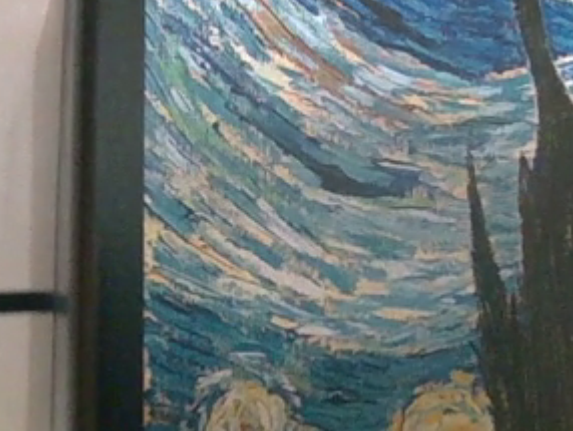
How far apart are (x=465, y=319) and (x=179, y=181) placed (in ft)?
0.10

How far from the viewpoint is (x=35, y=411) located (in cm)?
14.5

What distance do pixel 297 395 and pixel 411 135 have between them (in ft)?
0.09

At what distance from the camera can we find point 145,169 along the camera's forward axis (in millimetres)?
71

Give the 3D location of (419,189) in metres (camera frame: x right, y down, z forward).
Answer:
(0.014, -0.003, 0.080)

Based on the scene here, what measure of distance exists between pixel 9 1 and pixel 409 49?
9.8 cm

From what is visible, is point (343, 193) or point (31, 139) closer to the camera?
point (343, 193)

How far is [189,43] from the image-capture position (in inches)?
2.90

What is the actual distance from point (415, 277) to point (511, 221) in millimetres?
14

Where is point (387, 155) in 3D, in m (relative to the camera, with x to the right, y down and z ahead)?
(0.010, -0.006, 0.079)

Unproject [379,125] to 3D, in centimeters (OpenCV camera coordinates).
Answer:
(0.9, -0.9, 7.9)

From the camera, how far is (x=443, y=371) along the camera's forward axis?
7.8cm

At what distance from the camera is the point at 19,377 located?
0.474 feet

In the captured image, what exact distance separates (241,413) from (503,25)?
50 millimetres

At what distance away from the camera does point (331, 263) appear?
7.5cm

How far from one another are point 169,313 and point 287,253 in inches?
0.47

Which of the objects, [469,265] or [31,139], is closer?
[469,265]

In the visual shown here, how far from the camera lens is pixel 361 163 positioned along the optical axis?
78 millimetres

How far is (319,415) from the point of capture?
2.85 inches

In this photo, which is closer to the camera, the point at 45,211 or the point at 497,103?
the point at 497,103

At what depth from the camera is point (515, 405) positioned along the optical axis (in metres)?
0.08
